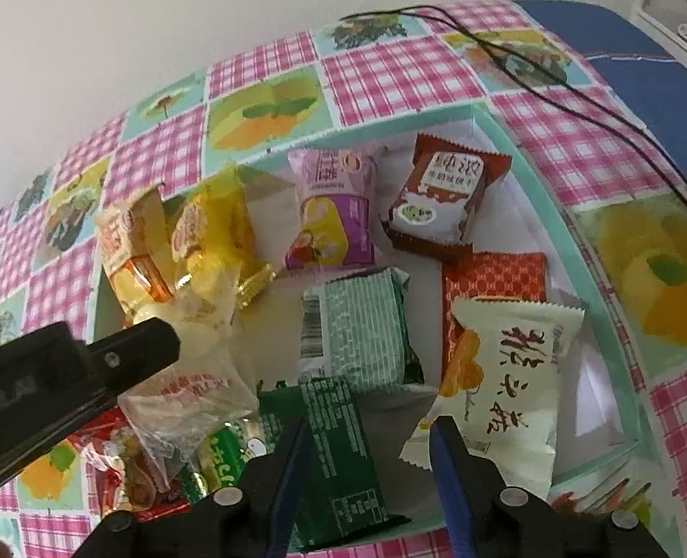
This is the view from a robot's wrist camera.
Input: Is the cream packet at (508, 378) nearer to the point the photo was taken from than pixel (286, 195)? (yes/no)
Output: yes
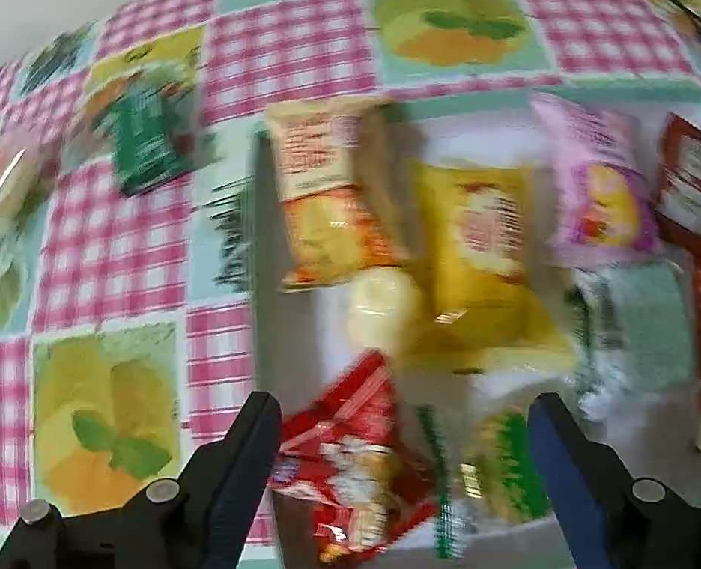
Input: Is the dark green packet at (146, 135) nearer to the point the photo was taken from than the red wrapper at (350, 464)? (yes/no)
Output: no
